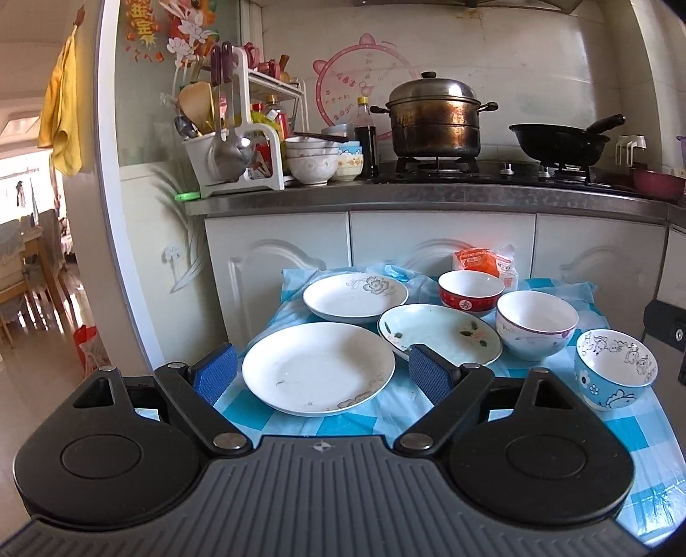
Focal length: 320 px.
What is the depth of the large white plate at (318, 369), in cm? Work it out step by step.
True span ≈ 16.4 cm
Opposite edges: (243, 378), (395, 361)
Span in the image = √((395 - 243)² + (378 - 361)²) = 153 px
Depth = focal length · true span / span in the image = 320 · 16.4 / 153 = 34.3 cm
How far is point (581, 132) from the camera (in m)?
0.498
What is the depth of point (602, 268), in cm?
43.2
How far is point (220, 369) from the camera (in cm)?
11.3
